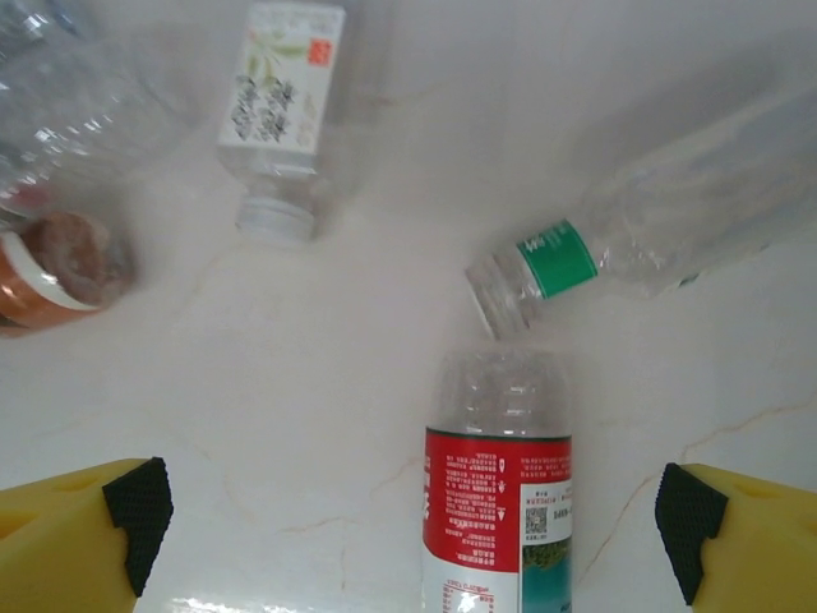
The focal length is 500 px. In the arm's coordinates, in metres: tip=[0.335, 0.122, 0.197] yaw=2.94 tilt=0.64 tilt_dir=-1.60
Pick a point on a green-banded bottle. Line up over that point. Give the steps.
Green-banded bottle: at (638, 230)
Going straight down, the gripper lands at: (449, 432)
Error right in the picture ≈ 0.084 m
Error up in the picture ≈ 0.088 m
Picture right, in the arm's axes = (cos(yaw), sin(yaw)) = (cos(2.94), sin(2.94)) = (-0.980, 0.200)
Picture up, in the arm's axes = (-sin(yaw), cos(yaw)) = (-0.200, -0.980)
Move = error right * picture right + error up * picture up = 0.084 * (-0.980, 0.200) + 0.088 * (-0.200, -0.980) = (-0.100, -0.069) m
Goal = tip + move = (0.335, 0.122) + (-0.100, -0.069) = (0.235, 0.053) m
Distance to move = sqrt((-0.100)^2 + (-0.069)^2) = 0.121 m
Already lined up (within 0.02 m)? 0.121 >= 0.02, so no
